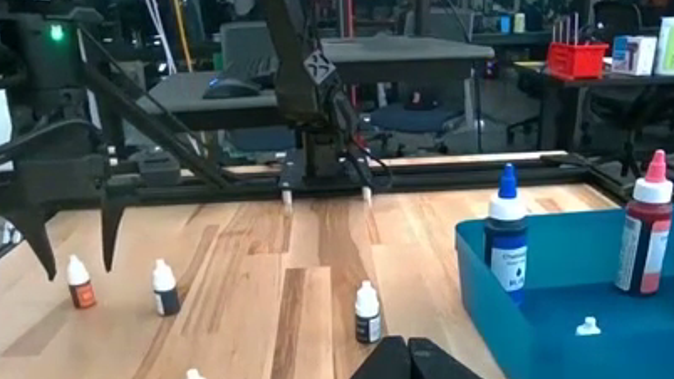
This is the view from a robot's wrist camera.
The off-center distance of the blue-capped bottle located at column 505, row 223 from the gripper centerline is eleven centimetres to the right.
